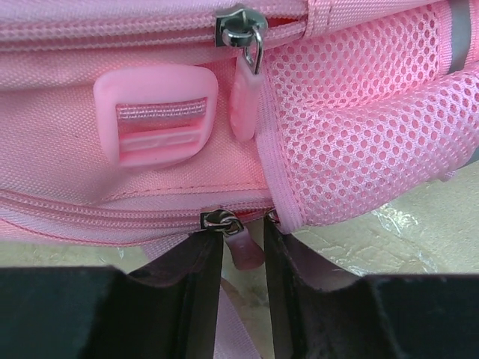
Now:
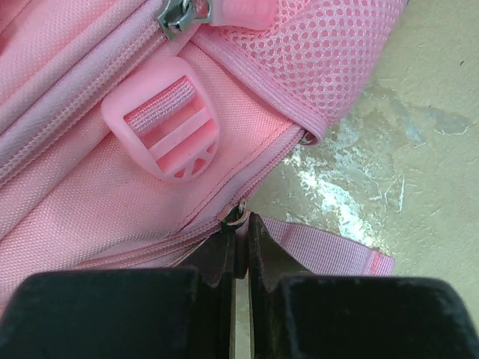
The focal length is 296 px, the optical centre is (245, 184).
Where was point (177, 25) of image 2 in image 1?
moved
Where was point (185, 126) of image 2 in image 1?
moved
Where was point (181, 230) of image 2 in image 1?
moved
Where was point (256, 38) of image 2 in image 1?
moved
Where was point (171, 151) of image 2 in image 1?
moved
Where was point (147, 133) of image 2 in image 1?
moved
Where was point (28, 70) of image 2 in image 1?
out of view
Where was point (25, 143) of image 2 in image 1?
out of view
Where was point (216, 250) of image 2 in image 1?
on the gripper
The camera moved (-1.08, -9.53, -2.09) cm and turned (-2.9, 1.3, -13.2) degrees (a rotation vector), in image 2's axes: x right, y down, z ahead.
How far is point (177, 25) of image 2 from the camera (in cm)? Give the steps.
In image 1: it moved, so can't triangulate
Depth ~ 8.8 cm
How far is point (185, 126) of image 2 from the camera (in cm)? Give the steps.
In image 1: it moved, so can't triangulate
Depth ~ 9.8 cm
